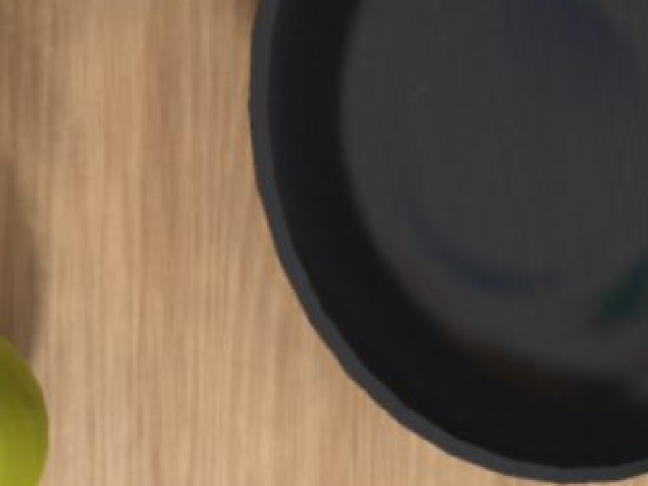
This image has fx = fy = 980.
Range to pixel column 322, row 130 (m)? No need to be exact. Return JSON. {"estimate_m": 0.18}
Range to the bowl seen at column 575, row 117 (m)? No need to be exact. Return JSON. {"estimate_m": 0.21}
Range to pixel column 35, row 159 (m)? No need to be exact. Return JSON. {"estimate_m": 0.18}
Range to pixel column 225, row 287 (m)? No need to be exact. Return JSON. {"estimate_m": 0.19}
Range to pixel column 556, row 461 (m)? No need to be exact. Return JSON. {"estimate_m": 0.18}
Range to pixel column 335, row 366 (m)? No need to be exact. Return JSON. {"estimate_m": 0.20}
